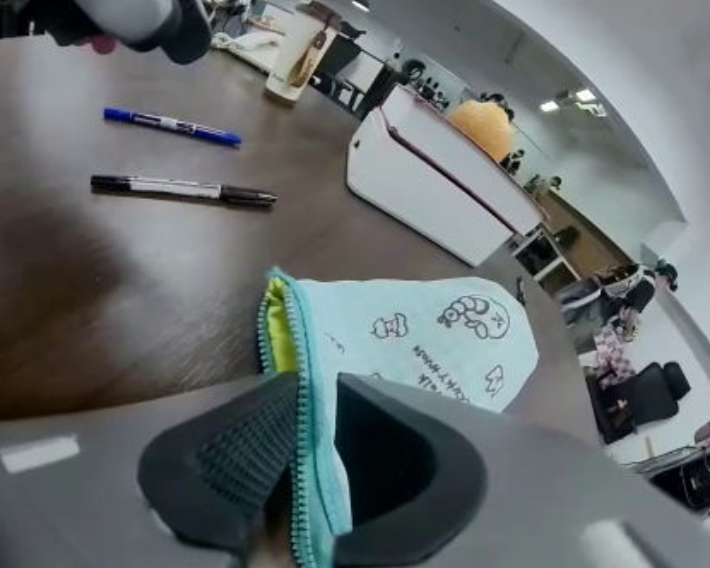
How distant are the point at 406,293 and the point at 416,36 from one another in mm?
5728

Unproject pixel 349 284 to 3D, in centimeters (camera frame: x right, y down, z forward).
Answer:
(-0.4, 0.1, 19.1)

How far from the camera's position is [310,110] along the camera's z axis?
0.461 m

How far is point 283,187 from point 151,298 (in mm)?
169

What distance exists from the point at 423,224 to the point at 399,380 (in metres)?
0.259

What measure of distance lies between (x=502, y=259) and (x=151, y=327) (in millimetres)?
661

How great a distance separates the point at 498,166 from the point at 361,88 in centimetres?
256.4

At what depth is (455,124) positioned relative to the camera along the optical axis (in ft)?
1.050

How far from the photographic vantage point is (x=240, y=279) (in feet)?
0.499

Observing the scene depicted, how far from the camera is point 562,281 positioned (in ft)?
11.266

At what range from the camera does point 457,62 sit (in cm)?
367.3

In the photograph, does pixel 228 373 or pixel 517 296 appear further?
pixel 517 296

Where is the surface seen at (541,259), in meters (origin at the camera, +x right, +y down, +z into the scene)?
(3.327, -0.367, 4.137)

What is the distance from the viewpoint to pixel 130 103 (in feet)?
0.567

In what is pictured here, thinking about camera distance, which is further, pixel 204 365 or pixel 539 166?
pixel 539 166

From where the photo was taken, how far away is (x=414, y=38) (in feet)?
11.586

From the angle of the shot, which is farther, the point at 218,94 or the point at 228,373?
the point at 218,94

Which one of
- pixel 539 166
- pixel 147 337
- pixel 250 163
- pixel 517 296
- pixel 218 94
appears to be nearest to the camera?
pixel 147 337

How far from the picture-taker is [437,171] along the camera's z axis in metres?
0.297

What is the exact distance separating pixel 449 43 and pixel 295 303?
19.021 feet

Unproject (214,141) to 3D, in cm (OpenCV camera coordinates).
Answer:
(-14.4, -14.7, 21.7)

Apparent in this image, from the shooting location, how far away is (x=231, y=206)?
18.2cm

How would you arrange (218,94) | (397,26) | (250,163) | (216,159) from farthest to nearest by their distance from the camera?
(397,26), (218,94), (250,163), (216,159)
